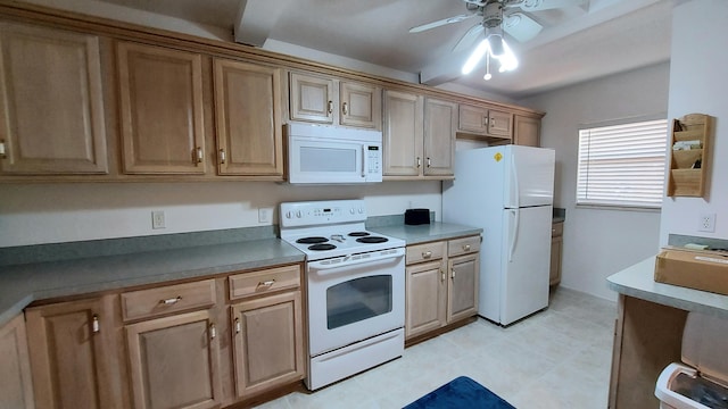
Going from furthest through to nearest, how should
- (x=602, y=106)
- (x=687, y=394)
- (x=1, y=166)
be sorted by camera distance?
(x=602, y=106), (x=1, y=166), (x=687, y=394)

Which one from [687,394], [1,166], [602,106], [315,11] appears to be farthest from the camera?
[602,106]

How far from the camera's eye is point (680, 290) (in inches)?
49.2

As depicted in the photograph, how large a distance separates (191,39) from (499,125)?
2.96 m

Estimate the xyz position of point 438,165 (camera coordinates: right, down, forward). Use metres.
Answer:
(0.72, -0.38, 2.89)

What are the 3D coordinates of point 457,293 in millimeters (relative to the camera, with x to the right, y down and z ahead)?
(839, 798, 2689)

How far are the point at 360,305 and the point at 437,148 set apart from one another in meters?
1.62

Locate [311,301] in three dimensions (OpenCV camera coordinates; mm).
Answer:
(-332, 610, 1889)

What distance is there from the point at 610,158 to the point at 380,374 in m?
3.29

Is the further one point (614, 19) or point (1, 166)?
point (614, 19)

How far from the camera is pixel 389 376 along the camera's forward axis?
2123mm

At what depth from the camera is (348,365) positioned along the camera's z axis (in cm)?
207

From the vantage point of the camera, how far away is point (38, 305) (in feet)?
4.15

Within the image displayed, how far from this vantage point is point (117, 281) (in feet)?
4.55

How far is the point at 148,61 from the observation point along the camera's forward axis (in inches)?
64.9

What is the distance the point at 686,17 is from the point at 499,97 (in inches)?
81.7

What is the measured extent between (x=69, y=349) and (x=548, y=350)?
3.04 metres

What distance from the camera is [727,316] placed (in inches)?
42.2

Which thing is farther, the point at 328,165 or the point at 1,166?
the point at 328,165

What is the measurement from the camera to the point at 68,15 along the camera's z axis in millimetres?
1452

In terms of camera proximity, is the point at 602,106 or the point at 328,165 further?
the point at 602,106

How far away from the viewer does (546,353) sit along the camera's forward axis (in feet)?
7.77

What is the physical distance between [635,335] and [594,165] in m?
2.60
